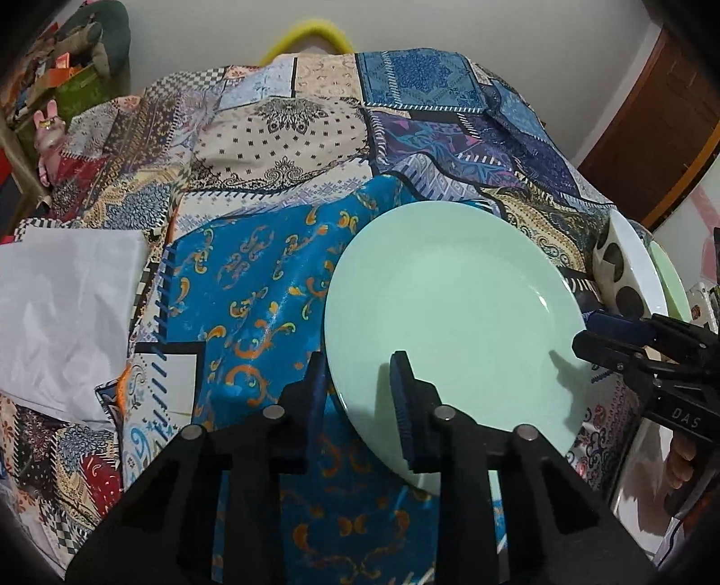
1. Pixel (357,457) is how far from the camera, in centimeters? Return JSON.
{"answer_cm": 10.8}
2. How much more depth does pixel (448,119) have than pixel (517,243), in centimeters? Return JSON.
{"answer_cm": 24.9}
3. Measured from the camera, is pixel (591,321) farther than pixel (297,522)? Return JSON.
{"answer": true}
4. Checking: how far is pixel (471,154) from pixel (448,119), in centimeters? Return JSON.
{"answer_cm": 23.3}
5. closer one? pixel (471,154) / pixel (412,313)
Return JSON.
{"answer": "pixel (412,313)"}
